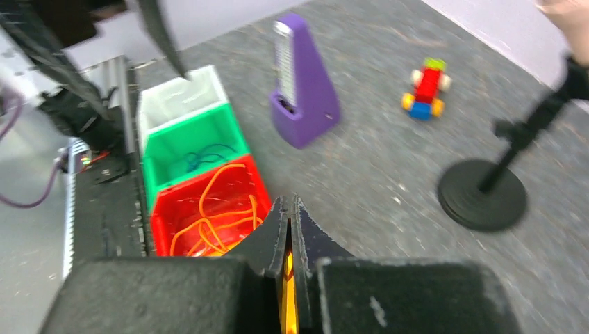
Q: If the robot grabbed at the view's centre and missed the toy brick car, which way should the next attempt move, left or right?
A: right
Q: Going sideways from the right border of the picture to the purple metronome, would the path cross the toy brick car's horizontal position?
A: yes
